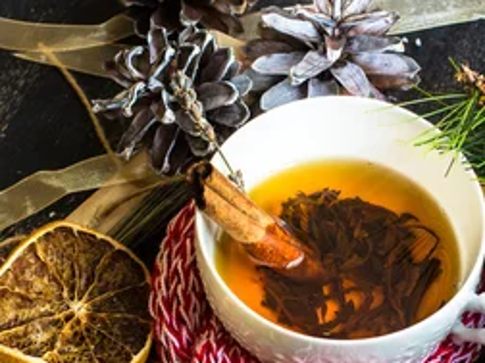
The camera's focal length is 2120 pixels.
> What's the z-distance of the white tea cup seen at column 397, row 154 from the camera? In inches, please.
29.5 in.
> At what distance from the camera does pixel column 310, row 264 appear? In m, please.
0.737 m.
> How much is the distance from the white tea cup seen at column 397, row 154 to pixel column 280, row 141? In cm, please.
4.2 cm.
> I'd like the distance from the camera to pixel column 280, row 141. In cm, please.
74.6 cm.
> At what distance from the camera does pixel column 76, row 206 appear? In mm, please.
783 mm.
